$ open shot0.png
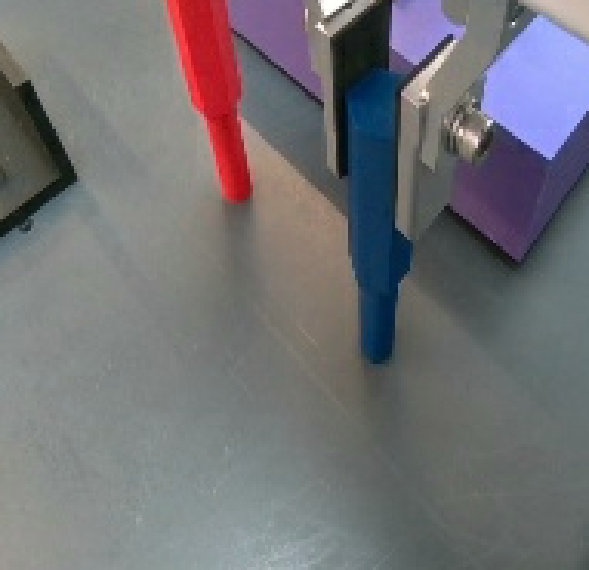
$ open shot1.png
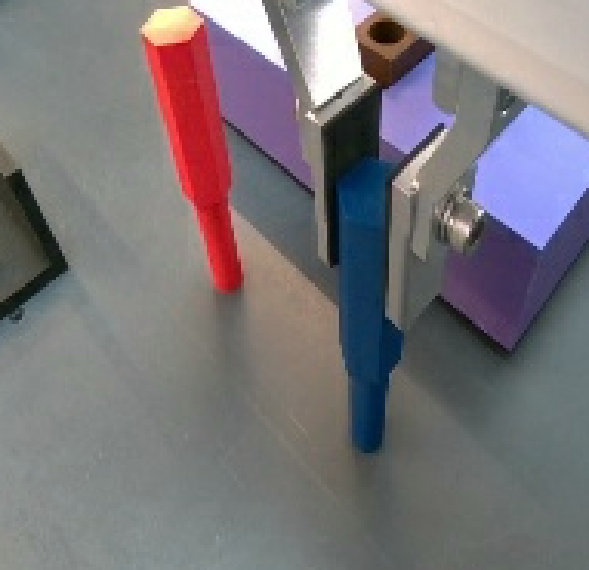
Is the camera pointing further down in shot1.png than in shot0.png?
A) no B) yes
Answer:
A) no
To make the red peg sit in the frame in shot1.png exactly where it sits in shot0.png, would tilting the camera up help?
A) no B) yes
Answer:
A) no
